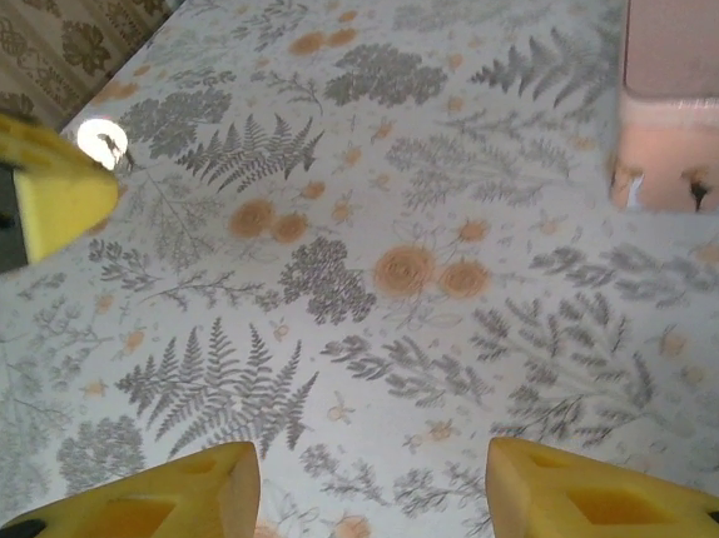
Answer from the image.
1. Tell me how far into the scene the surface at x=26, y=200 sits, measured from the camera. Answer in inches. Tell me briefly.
Measured from the camera, the surface at x=26, y=200 is 6.2 in away.
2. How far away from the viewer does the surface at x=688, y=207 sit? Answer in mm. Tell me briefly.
The surface at x=688, y=207 has a depth from the camera of 286 mm.
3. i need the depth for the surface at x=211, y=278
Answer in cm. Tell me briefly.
From the lens, the surface at x=211, y=278 is about 38.4 cm away.
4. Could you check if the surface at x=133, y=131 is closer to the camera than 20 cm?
Nope.
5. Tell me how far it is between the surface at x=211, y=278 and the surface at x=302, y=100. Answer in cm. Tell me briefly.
The estimated distance from the surface at x=302, y=100 to the surface at x=211, y=278 is 20.3 cm.
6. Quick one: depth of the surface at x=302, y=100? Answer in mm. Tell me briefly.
The distance between the lens and the surface at x=302, y=100 is 477 mm.
